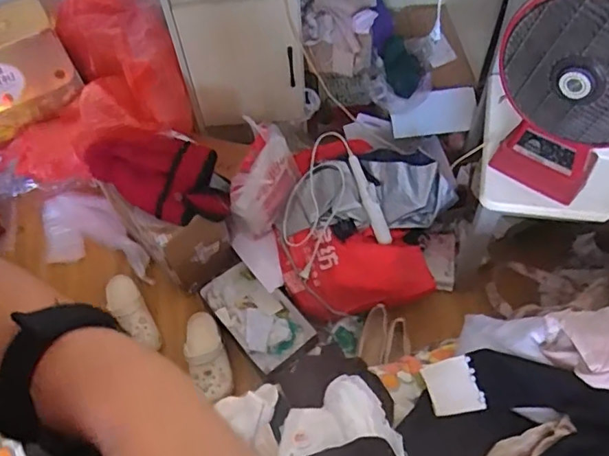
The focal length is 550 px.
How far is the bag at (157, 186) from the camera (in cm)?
132.3
